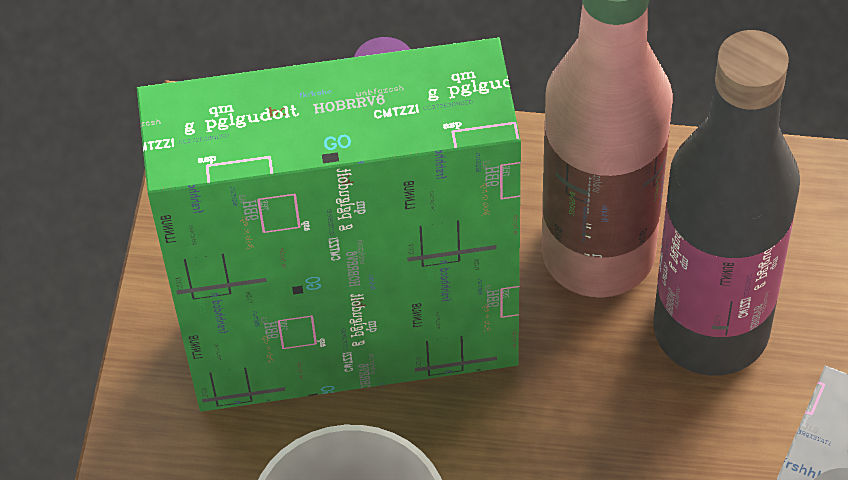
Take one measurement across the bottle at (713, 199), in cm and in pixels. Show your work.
True size: about 5.8 cm
Edge pixels: (667, 193), (794, 211)
Size in the image = sqrt((794 - 667)^2 + (211 - 193)^2) = 128 px
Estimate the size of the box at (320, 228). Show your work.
True size: about 16.2 cm
Edge pixels: (161, 250), (519, 201)
Size in the image = sqrt((519 - 161)^2 + (250 - 201)^2) = 361 px
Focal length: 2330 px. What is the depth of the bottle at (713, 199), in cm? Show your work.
Depth = focal length * true size / size in the image = 2330 * 5.8 / 128 = 105.6 cm
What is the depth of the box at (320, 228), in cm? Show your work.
Depth = focal length * true size / size in the image = 2330 * 16.2 / 361 = 104.6 cm
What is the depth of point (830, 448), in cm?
92.5
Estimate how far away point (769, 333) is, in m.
1.177
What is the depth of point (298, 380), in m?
1.162
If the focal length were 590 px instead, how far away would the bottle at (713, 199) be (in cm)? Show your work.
Depth = focal length * true size / size in the image = 590 * 5.8 / 128 = 26.7 cm
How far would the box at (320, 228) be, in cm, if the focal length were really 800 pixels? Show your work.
Depth = focal length * true size / size in the image = 800 * 16.2 / 361 = 35.9 cm
